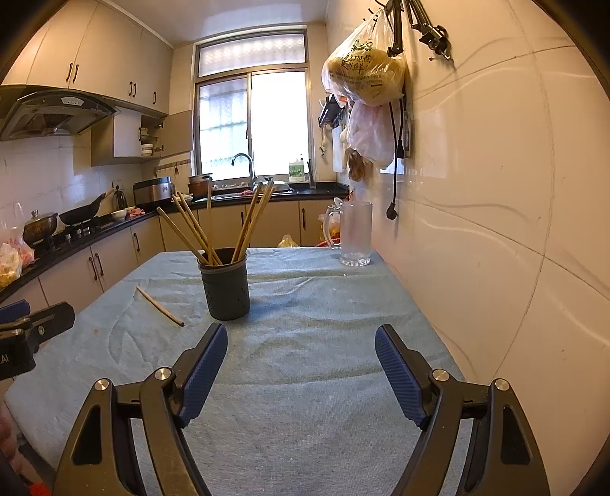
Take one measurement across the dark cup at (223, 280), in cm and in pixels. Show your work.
Physical span ≈ 12.5 cm
Endpoints: (220, 248), (228, 320)
Span in pixels = √((228 - 220)² + (320 - 248)²) = 72 px
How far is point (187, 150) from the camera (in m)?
1.87
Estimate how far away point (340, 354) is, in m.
0.29
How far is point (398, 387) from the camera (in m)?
0.08
